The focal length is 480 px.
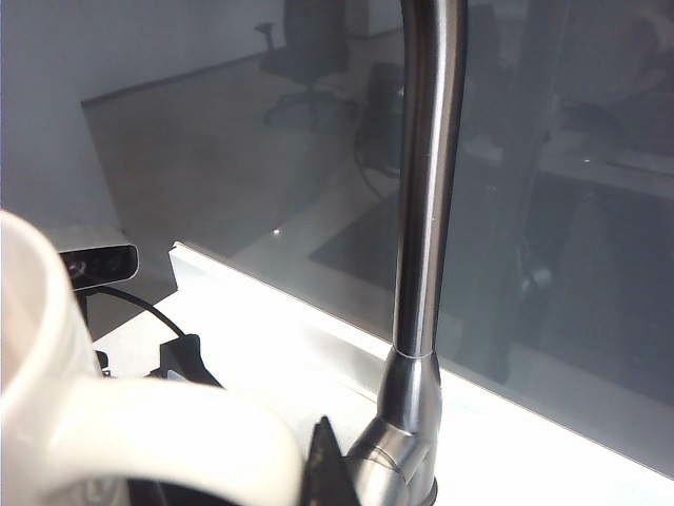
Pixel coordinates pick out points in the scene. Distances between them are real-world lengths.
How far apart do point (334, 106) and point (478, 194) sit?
0.111 m

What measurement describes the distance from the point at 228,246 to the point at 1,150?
30.4cm

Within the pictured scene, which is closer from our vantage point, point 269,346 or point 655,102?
point 655,102

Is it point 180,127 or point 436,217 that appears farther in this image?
point 180,127

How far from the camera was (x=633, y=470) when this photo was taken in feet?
0.990

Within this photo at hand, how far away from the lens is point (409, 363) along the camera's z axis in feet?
0.896

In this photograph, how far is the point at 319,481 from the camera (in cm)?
7.9

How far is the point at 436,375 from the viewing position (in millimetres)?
282

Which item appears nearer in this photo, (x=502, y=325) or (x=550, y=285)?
(x=550, y=285)

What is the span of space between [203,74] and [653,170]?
315 mm

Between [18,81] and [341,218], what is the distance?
16.70 inches

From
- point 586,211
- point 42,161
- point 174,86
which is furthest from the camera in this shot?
point 42,161

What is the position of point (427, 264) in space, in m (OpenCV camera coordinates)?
(0.041, 0.006, 0.232)

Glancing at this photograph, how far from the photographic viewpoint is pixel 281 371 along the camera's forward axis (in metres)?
0.453

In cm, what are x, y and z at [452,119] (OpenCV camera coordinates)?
(4.4, -5.3, 19.4)

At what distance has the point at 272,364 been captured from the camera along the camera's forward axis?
0.461 meters

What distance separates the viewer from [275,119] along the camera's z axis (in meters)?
0.357

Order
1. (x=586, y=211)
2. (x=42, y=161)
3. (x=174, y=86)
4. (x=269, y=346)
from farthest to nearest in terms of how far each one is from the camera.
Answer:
(x=42, y=161) > (x=269, y=346) > (x=174, y=86) > (x=586, y=211)

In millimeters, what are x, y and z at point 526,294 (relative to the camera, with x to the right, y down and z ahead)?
(114, 27, 300)

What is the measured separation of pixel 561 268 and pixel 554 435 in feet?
0.413

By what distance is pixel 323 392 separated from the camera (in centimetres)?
43.1

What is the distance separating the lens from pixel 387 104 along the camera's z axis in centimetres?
29.3

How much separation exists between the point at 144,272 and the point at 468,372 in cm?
43.4
